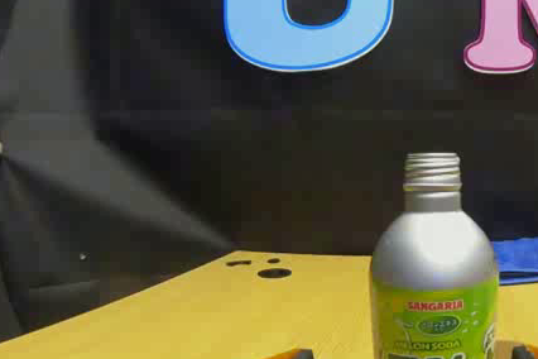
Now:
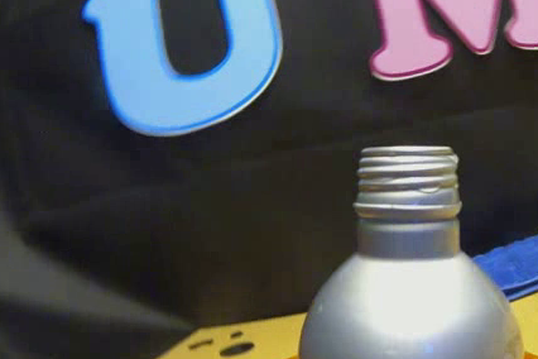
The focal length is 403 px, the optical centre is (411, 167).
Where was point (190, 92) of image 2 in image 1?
[300, 38]
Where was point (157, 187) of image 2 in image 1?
[243, 116]
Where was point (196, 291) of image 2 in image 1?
[243, 215]
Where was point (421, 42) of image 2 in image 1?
[511, 45]
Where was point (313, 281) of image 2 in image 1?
[355, 228]
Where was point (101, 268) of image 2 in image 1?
[163, 176]
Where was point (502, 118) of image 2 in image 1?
out of view
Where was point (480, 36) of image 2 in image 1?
out of view
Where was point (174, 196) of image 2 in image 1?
[257, 127]
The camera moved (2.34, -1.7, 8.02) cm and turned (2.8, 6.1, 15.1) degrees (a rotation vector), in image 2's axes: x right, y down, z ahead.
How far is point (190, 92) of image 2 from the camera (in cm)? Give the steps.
Match in image 1: (300, 38)
Lens distortion: too large to triangulate
Depth by eye ≈ 50.8 cm
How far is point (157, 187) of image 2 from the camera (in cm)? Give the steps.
Match in image 1: (243, 116)
Lens distortion: too large to triangulate
Depth by eye ≈ 52.7 cm
